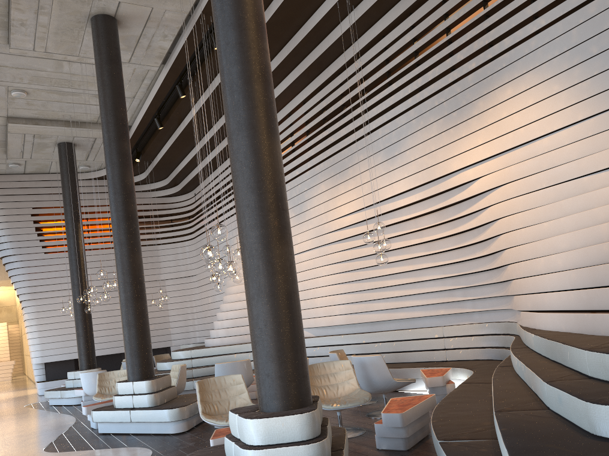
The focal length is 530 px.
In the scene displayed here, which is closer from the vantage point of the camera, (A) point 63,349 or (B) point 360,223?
(B) point 360,223

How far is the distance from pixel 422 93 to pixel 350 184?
6.48ft

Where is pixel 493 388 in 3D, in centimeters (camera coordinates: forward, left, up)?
(421, -154, -130)

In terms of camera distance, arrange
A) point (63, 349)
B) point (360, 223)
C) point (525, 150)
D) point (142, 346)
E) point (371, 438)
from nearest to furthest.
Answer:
1. point (371, 438)
2. point (525, 150)
3. point (142, 346)
4. point (360, 223)
5. point (63, 349)

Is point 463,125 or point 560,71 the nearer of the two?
point 560,71

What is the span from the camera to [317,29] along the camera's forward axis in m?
8.37

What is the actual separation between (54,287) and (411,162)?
37.7 ft

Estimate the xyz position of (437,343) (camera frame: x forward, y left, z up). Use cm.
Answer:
(794, -203, -175)

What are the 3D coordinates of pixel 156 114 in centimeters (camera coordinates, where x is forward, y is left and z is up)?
(1188, 325, 246)

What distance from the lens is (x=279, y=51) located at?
30.3ft

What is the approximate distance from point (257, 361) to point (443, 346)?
5.06 meters

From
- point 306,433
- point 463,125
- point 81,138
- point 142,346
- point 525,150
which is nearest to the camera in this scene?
point 306,433

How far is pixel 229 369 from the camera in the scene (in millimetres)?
7866

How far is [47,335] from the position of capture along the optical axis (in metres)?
14.5

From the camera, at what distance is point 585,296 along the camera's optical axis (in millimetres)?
4321

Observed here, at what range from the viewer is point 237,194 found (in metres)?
3.71

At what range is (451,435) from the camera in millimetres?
3559

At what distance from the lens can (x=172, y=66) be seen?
964 cm

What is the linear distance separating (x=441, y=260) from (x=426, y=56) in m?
2.76

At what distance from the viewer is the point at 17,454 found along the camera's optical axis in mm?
6478

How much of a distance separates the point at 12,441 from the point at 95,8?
21.0 feet

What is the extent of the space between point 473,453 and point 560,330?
1949 millimetres
